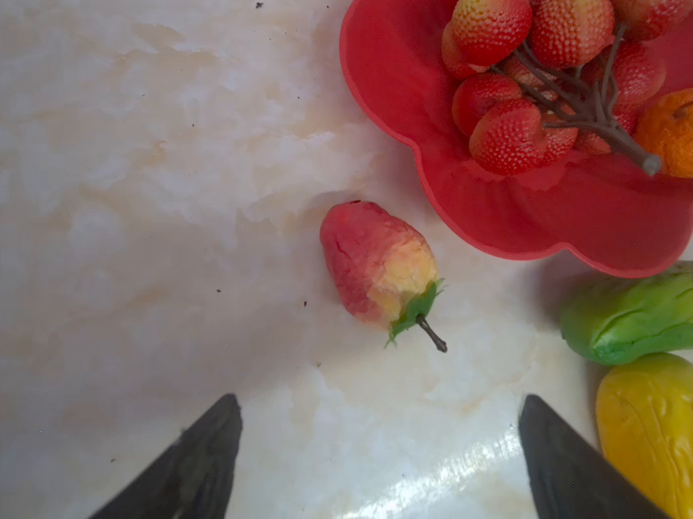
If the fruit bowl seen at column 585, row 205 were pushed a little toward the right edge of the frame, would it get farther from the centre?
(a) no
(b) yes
b
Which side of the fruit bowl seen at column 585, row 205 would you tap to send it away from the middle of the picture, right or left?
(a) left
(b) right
a
